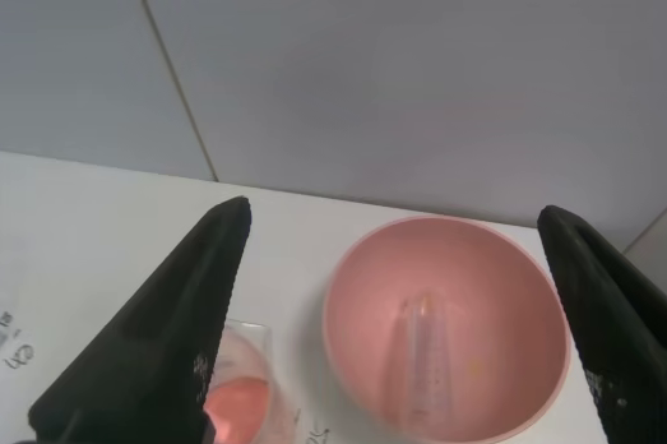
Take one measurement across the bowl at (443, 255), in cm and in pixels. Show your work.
Physical span: about 14.7 cm
Edge pixels: (333, 275), (559, 388)
Apparent span = sqrt((559 - 333)^2 + (388 - 275)^2) = 253 px
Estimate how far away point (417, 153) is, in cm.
33.3
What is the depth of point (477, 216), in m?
0.384
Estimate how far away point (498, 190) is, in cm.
35.2
